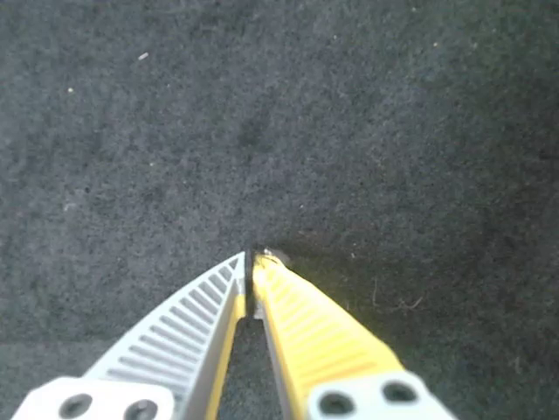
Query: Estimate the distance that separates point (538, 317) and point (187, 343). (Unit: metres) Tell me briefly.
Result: Point (538, 317) and point (187, 343) are 0.108 m apart.
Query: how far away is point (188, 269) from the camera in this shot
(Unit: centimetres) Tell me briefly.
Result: From where the picture was taken, point (188, 269) is about 12.7 cm away.
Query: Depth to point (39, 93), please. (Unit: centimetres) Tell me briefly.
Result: Seen from the camera, point (39, 93) lies at a depth of 12.2 cm.
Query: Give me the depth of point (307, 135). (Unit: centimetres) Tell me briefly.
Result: Looking through the camera, point (307, 135) is about 11.8 cm away.
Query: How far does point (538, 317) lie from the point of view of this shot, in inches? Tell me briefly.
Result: The estimated depth of point (538, 317) from the camera is 4.8 in.
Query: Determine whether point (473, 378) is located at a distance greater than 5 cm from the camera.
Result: yes
